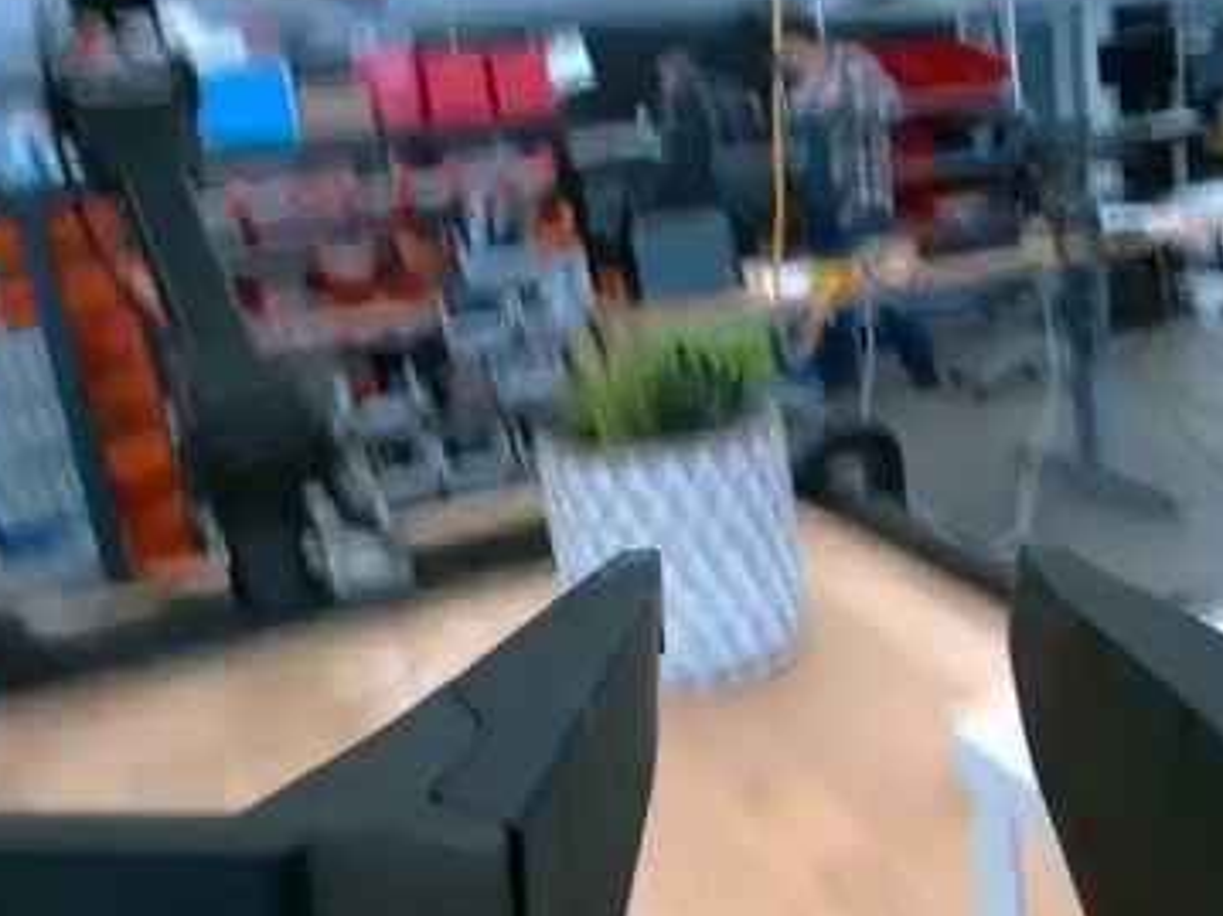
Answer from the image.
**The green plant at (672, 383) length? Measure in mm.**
Around 107 mm.

